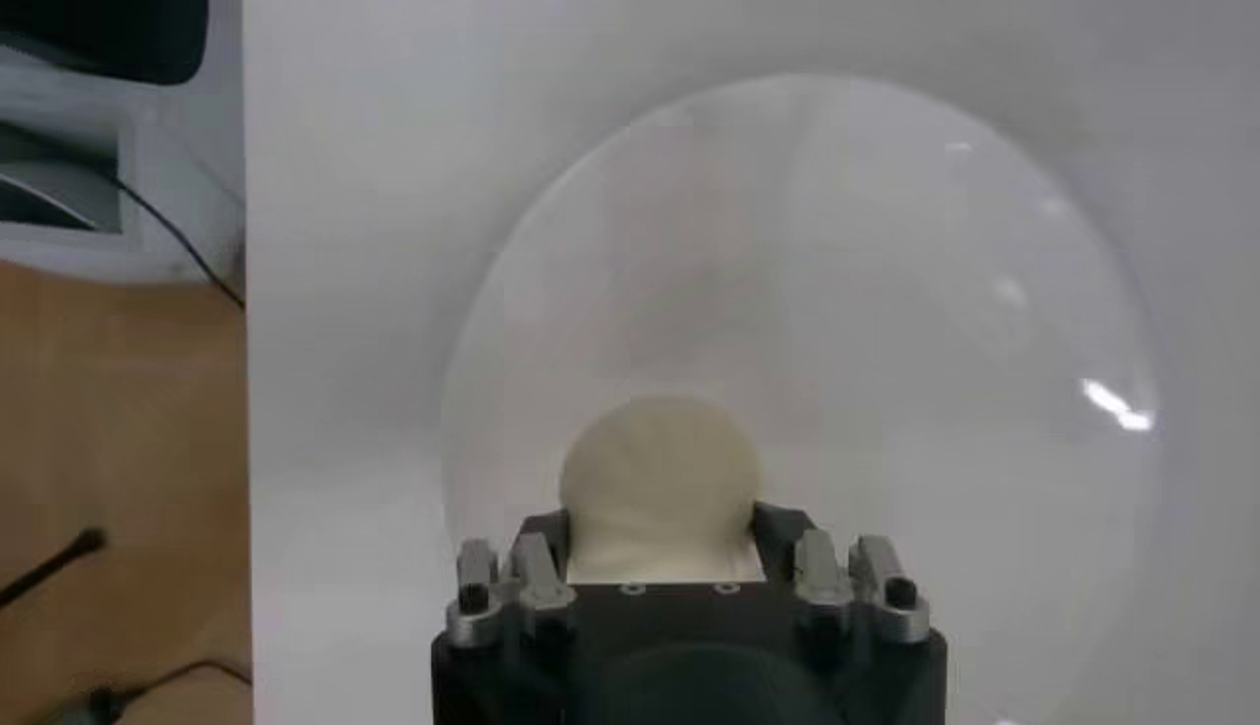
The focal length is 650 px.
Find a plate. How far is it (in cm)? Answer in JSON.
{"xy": [926, 316], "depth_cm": 29.1}
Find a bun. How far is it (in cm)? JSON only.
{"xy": [660, 463], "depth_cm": 22.9}
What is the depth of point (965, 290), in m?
0.288
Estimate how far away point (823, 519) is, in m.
0.294
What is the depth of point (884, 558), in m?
0.177
